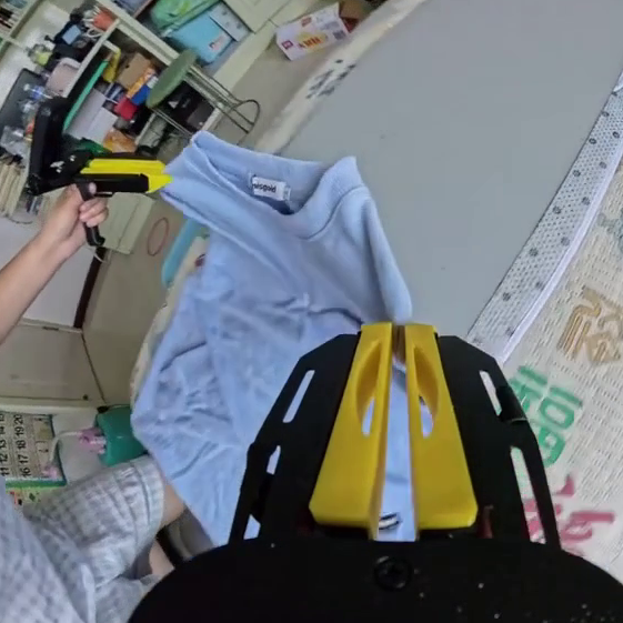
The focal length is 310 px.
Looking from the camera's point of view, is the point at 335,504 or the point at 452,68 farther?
the point at 452,68

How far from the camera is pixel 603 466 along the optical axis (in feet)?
0.670

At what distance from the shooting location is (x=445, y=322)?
33.6cm

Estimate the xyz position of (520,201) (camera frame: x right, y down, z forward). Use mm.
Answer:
(247, -144, 311)

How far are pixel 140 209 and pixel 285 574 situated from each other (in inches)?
109.51

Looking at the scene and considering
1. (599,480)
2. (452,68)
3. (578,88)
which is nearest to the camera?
(599,480)

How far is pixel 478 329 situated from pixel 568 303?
0.112 m

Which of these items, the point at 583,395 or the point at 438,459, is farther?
the point at 583,395

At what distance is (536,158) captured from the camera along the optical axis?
308 millimetres

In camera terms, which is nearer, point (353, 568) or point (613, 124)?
point (353, 568)

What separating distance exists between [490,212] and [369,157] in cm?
20.9

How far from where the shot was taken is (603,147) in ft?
0.843

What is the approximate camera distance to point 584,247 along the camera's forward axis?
0.264 meters

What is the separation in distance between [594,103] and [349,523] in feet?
1.857

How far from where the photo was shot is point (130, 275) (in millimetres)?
2369

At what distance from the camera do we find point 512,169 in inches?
12.71

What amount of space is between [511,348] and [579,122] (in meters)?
0.344

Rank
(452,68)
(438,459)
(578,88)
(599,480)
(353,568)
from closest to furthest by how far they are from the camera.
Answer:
(353,568), (438,459), (599,480), (578,88), (452,68)

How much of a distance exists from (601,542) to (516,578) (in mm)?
380

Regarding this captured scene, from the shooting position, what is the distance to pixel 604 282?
244 mm

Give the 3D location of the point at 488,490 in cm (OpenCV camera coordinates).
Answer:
(3.6, 3.9, 5.2)

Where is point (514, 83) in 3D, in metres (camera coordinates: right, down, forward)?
(0.281, -0.366, 0.338)

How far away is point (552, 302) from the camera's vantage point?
0.278 m
